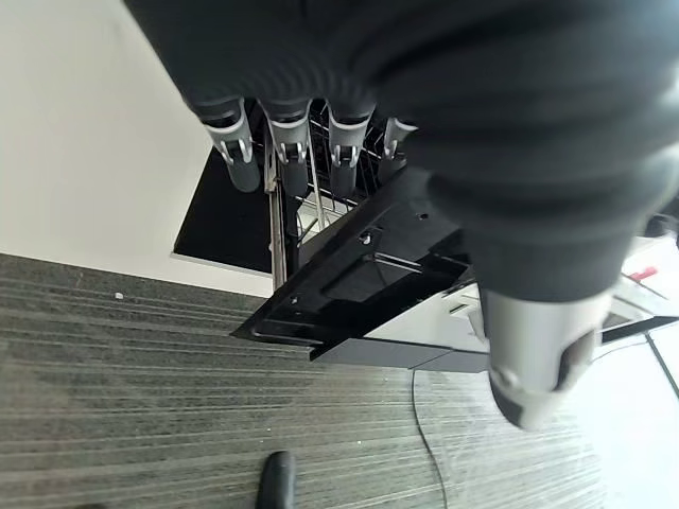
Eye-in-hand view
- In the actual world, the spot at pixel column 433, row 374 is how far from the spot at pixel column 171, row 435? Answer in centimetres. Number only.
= 72
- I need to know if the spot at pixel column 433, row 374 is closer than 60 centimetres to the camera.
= No.
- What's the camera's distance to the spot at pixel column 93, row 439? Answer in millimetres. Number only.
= 512
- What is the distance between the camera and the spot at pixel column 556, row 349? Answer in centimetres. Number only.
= 8
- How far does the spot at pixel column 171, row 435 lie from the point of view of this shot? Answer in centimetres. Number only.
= 57
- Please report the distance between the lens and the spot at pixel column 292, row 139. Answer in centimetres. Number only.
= 15
